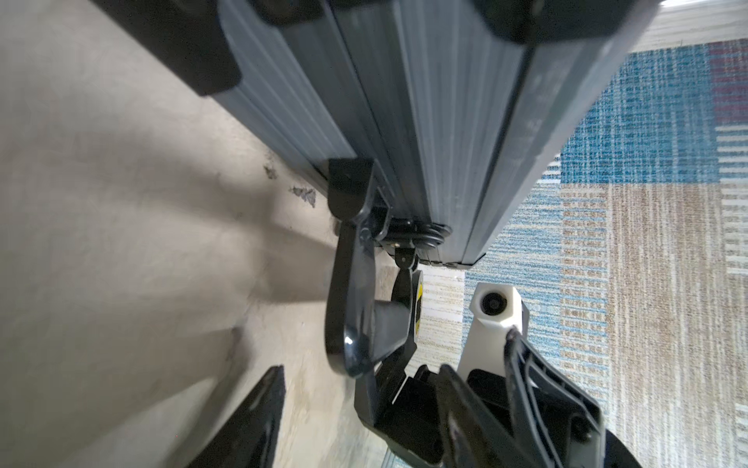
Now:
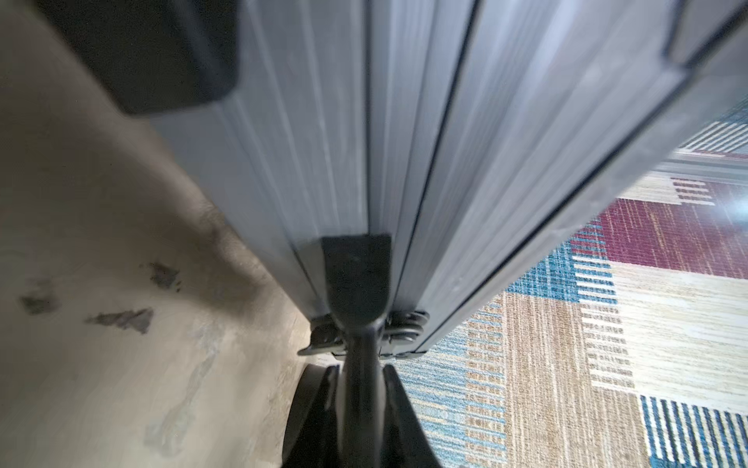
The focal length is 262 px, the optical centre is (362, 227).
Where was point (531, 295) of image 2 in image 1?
[647, 183]
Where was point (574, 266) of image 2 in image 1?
[717, 139]
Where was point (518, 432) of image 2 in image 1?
[622, 320]
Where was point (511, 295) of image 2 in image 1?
[619, 186]
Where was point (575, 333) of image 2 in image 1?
[710, 219]
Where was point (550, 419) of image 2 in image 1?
[664, 308]
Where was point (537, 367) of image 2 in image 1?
[651, 258]
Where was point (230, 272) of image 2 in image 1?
hidden
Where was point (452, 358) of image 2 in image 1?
[544, 257]
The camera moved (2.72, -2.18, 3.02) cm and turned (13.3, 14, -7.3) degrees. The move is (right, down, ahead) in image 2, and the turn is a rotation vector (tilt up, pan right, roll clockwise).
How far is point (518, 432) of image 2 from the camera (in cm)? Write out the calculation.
Match in image 1: (622, 320)
Lens distortion: small, but non-square pixels can throw off triangulation
Estimated depth ≈ 39.2 cm
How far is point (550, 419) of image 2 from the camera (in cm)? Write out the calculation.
Match in image 1: (664, 308)
Lens distortion: small, but non-square pixels can throw off triangulation
Estimated depth ≈ 39.3 cm
